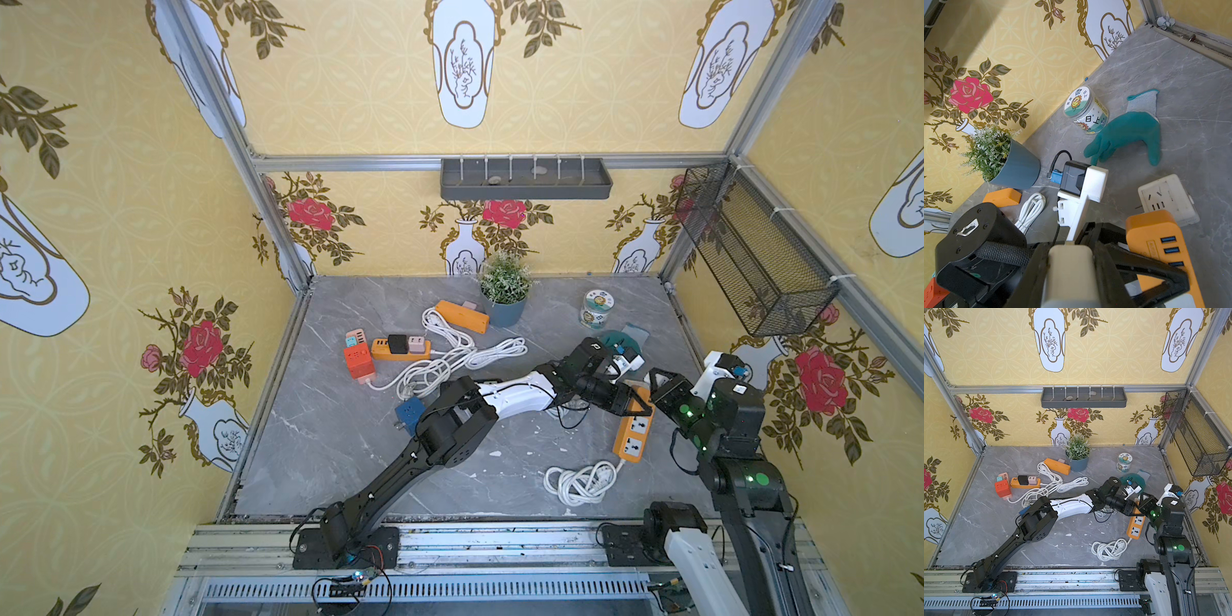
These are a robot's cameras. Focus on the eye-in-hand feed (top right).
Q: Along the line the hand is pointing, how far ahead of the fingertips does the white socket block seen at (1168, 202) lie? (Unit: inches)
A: 4.7in
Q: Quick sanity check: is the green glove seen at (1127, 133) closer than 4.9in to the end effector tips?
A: no
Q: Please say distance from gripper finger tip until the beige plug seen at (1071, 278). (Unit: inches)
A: 0.8in
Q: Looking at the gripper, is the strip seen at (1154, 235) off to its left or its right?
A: right
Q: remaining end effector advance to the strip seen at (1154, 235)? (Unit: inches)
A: 1.7in
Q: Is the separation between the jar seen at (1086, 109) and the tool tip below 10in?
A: no
